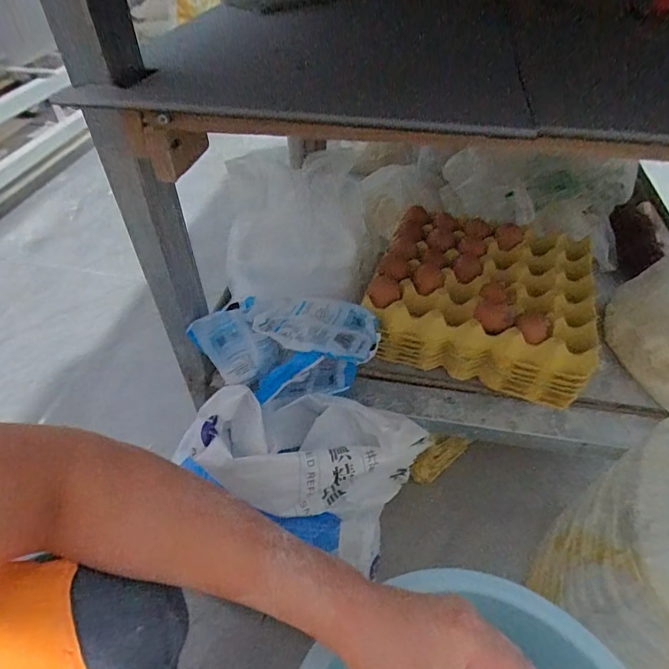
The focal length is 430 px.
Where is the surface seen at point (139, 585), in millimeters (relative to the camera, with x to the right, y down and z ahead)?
(-139, 179, 310)

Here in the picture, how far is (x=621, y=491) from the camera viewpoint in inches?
17.60

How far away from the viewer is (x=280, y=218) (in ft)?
1.876

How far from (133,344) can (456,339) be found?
0.807m

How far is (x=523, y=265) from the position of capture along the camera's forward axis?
65.9cm

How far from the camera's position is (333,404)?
0.558 m

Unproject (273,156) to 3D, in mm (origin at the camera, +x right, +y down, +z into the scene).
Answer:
(-72, -210, 512)

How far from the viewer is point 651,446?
45.4 centimetres

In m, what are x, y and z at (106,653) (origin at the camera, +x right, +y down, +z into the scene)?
(-0.147, 0.206, 0.280)

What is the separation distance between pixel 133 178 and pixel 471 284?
451mm

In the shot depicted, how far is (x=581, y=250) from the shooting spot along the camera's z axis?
672mm

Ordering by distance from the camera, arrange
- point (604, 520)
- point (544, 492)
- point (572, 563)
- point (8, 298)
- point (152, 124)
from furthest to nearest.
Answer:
point (8, 298)
point (544, 492)
point (572, 563)
point (604, 520)
point (152, 124)

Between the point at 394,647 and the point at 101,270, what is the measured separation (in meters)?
1.190

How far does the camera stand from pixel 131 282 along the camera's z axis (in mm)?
1149

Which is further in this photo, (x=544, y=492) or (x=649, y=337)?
(x=544, y=492)

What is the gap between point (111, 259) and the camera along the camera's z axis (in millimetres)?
1206

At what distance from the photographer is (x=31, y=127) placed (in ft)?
6.070

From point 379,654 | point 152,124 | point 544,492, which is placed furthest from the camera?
point 544,492

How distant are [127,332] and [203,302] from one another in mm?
644

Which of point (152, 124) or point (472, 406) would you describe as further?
point (472, 406)

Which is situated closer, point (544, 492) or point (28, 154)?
point (544, 492)

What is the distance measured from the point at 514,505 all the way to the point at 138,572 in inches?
25.48

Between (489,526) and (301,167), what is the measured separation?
638 mm
